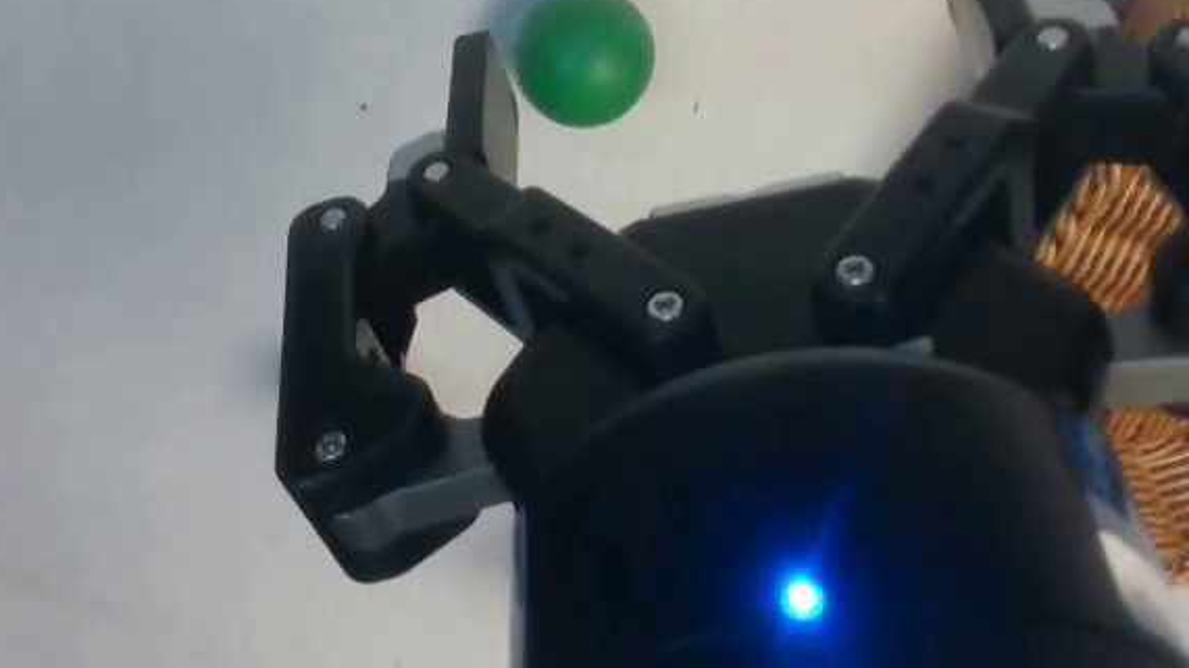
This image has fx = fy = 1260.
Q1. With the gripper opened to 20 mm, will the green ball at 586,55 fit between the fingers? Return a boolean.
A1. False

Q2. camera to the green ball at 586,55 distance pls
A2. The green ball at 586,55 has a depth from the camera of 37.5 cm.

